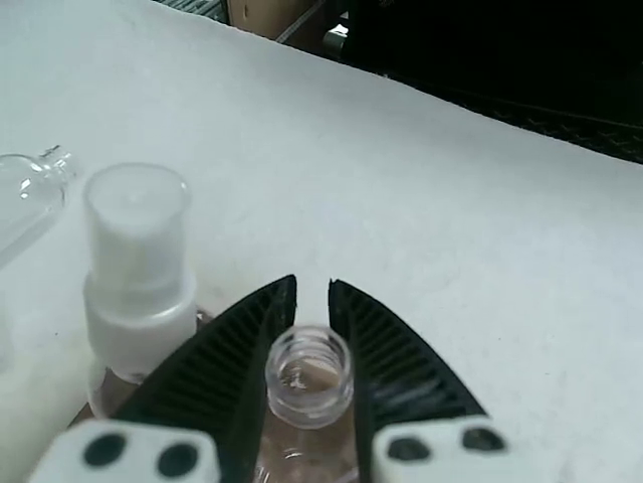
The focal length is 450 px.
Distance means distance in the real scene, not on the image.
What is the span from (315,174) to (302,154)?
0.022 m

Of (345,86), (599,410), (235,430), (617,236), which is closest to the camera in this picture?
(235,430)

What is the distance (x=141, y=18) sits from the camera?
1.351 feet

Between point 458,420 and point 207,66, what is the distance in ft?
1.181

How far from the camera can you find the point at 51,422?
0.642 feet

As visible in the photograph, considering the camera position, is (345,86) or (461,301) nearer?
(461,301)

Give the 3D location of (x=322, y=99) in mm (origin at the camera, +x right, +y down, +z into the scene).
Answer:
(-7, -112, 355)

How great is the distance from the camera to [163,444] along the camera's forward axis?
6.8cm

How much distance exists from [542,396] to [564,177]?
0.166 metres

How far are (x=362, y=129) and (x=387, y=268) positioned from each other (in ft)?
0.410

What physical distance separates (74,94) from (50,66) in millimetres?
46

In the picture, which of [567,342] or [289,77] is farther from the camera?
[289,77]

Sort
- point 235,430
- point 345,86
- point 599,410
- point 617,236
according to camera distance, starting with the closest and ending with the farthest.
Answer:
1. point 235,430
2. point 599,410
3. point 617,236
4. point 345,86

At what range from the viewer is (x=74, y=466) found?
6.1 cm

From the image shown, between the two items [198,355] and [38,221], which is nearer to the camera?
[198,355]

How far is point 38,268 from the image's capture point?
24.3 centimetres

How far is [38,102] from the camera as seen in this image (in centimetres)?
33.0

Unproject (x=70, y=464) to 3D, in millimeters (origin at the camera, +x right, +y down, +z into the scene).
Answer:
(-35, 30, 61)

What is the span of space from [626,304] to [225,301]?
221 mm

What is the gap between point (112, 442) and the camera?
0.217 feet

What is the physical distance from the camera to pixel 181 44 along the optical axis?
389 mm

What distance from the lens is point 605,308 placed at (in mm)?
252

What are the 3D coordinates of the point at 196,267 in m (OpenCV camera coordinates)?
(-0.074, 0.014, 0.251)
